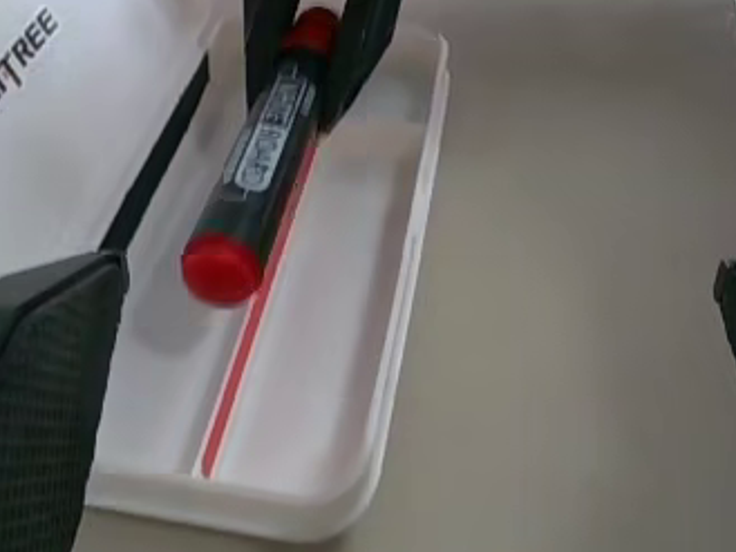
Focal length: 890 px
The distance from the camera to point (526,298) comes out to 10.1 inches.
Relative to the camera, point (439,126) sits at a depth of 12.1 inches.
Relative to the camera, point (390,25) sits at a depth of 10.0 inches.
